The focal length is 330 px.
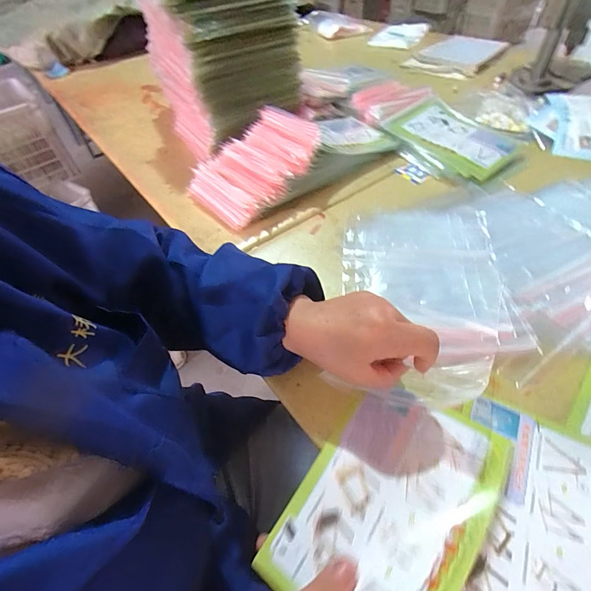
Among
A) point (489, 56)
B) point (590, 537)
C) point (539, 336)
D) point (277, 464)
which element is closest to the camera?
point (590, 537)

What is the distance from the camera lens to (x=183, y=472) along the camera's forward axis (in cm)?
23.2

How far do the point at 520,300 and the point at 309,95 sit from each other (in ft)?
1.944

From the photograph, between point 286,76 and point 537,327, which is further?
point 286,76

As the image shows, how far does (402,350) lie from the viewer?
0.911ft

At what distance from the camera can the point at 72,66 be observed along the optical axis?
109.3 cm

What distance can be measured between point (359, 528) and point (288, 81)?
74.0cm

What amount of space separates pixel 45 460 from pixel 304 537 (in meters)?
0.211

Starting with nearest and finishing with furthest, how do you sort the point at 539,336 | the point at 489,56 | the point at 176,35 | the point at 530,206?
the point at 539,336 → the point at 530,206 → the point at 176,35 → the point at 489,56

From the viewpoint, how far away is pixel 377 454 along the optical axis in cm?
31.1

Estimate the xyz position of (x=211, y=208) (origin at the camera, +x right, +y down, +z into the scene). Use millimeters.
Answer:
(-145, -150, 570)

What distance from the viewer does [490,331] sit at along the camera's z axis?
0.378 metres

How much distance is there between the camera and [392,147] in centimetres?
64.0

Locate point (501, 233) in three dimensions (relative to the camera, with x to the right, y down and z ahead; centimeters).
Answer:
(30.1, -9.1, 48.4)

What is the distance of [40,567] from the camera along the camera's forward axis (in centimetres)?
15.1

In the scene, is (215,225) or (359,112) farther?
(359,112)

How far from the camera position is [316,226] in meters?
0.529

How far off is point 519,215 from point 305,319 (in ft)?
1.334

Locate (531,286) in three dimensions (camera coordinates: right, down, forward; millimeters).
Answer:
(302, -11, 422)

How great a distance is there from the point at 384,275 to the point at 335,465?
249mm

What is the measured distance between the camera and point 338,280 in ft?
1.517

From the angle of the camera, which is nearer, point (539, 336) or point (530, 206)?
point (539, 336)

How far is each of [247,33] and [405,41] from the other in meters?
0.802
